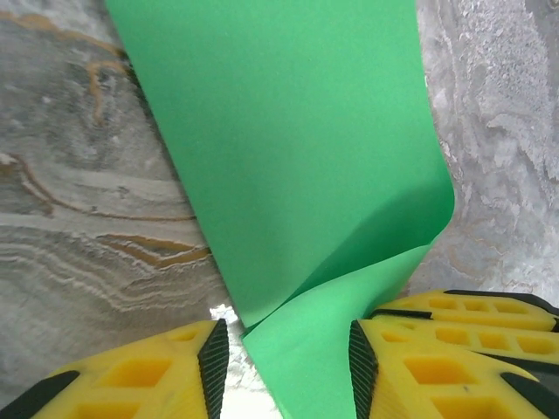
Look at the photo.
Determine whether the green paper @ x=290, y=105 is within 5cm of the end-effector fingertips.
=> Nope
